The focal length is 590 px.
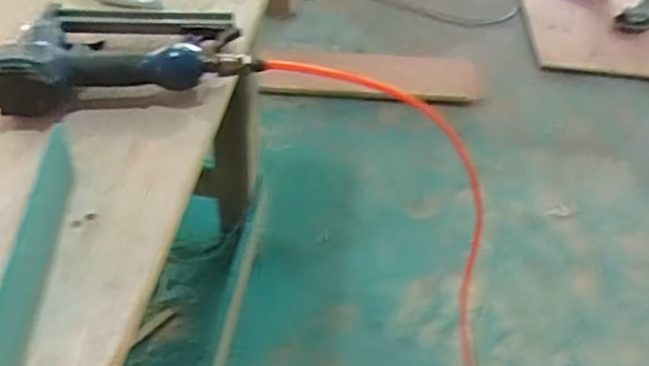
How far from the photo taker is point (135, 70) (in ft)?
1.932

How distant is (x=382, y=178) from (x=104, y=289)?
128.3 cm

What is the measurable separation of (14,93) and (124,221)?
17.9 cm

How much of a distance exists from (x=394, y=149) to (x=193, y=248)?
2.097 ft

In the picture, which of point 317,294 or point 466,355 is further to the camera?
point 317,294

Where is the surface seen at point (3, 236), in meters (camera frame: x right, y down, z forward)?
(-0.247, 0.041, 0.449)

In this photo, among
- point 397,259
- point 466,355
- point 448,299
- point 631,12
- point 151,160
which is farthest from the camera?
point 631,12

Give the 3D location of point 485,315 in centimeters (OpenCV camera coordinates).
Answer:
(37.2, 30.5, 139.3)

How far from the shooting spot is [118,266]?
17.66 inches

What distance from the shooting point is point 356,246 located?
1.558 meters

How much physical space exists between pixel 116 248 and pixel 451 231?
1.247 m

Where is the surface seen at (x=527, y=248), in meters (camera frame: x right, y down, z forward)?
(0.515, 0.165, 1.534)

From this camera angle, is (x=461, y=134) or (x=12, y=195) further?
(x=461, y=134)

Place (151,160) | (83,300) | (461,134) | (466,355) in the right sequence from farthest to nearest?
(461,134) > (466,355) > (151,160) > (83,300)

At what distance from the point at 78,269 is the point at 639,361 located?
1.299 meters

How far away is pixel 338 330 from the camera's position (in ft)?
4.336

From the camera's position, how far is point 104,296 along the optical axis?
0.429 meters

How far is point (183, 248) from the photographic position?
4.756 feet

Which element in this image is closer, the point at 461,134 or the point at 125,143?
the point at 125,143

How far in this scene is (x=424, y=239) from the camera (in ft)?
5.199

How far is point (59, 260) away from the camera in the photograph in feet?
1.454

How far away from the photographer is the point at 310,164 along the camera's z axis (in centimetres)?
165.3

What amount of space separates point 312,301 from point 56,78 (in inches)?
39.13
